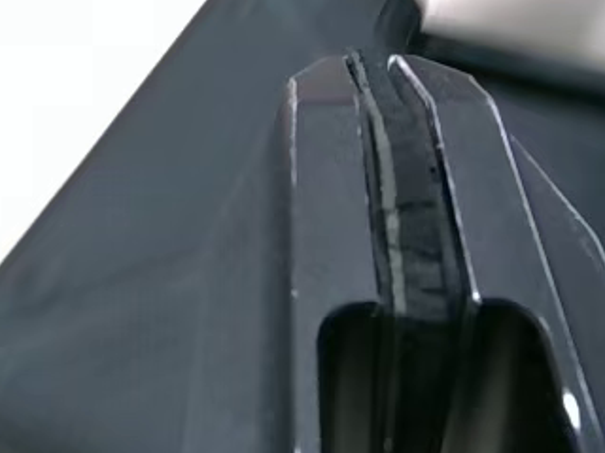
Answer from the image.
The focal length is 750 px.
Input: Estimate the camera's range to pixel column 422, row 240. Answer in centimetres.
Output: 6.3 cm.
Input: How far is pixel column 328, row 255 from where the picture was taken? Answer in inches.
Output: 2.5 in.
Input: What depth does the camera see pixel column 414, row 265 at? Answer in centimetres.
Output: 6.2 cm.
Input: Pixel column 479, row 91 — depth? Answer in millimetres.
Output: 74 mm.
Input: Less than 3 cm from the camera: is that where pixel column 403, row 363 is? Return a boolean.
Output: False
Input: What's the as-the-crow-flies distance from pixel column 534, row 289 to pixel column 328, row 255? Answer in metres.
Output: 0.017 m.
